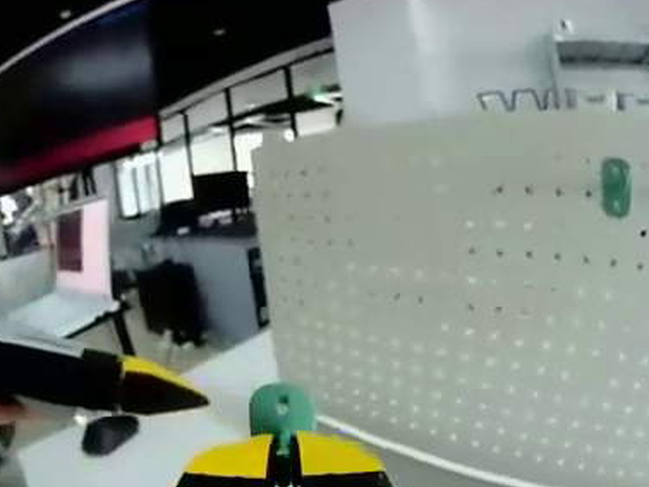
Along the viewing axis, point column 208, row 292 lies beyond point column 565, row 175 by 2316mm.
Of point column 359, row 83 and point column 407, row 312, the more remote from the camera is point column 359, row 83.
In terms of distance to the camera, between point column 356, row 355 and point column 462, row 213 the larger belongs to point column 356, row 355.
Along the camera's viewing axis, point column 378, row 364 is 388mm out.
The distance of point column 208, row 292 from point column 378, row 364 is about 2356mm.
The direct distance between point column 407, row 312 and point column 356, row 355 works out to 93mm.
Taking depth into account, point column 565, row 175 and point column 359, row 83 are 2776mm apart.
